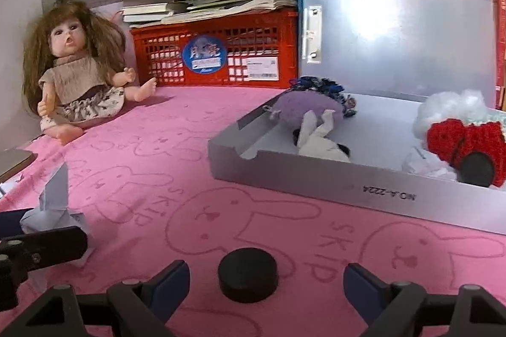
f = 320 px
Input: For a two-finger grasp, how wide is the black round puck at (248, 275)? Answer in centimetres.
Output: I'd put it at 3.3 centimetres.
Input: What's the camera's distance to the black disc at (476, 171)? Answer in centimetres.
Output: The camera is 22.5 centimetres from the black disc at (476, 171).
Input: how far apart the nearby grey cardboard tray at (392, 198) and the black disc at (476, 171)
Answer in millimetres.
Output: Roughly 91 millimetres.
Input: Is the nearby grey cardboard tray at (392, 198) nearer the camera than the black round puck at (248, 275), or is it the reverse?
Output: Going with the black round puck.
